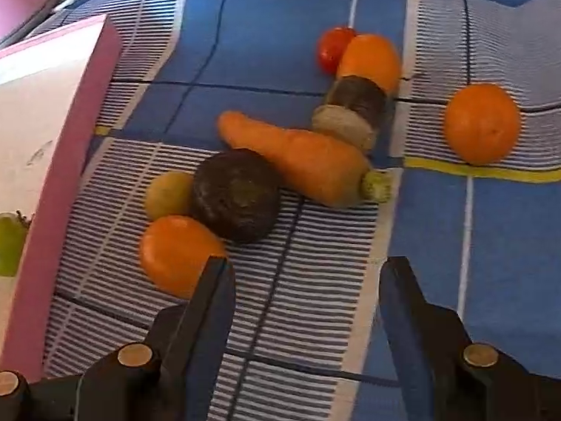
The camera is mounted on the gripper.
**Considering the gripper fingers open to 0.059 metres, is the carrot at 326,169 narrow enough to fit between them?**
yes

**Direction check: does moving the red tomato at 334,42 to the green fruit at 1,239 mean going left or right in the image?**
left

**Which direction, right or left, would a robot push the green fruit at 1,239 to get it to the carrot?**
right

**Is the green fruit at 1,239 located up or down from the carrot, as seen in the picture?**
down

